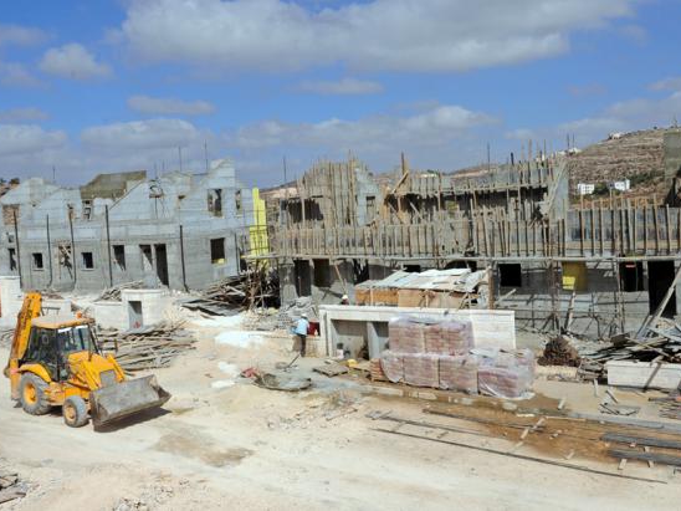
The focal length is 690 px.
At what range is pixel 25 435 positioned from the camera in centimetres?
1444

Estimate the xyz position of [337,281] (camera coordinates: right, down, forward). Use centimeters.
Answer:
(-12, 103, 2734)

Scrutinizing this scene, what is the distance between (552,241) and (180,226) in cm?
1726

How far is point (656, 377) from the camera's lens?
1569cm

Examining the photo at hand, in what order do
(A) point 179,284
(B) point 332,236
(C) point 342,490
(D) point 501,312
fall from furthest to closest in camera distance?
(A) point 179,284, (B) point 332,236, (D) point 501,312, (C) point 342,490

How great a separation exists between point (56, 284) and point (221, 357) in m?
19.0

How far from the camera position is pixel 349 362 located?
62.9ft

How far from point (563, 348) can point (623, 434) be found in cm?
581

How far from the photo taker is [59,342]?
49.5 feet

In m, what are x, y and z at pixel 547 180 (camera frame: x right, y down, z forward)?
(8.46, -3.05, 28.45)

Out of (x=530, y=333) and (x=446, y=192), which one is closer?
(x=530, y=333)

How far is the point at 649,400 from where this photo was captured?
15.0 meters

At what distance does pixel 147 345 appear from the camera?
2216 centimetres

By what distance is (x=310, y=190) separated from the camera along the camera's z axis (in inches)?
1160

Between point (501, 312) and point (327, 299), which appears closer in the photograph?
point (501, 312)

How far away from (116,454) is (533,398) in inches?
353

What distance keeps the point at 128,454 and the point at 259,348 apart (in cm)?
875

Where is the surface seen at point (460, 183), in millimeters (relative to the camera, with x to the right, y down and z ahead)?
(5642, -3393, 32729)

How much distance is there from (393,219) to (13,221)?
2288cm

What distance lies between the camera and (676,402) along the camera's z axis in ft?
48.0

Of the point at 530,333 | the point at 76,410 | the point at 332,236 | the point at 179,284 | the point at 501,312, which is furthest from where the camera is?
the point at 179,284

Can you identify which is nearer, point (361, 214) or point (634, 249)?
point (634, 249)

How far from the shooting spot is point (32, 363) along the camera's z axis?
15.7 m
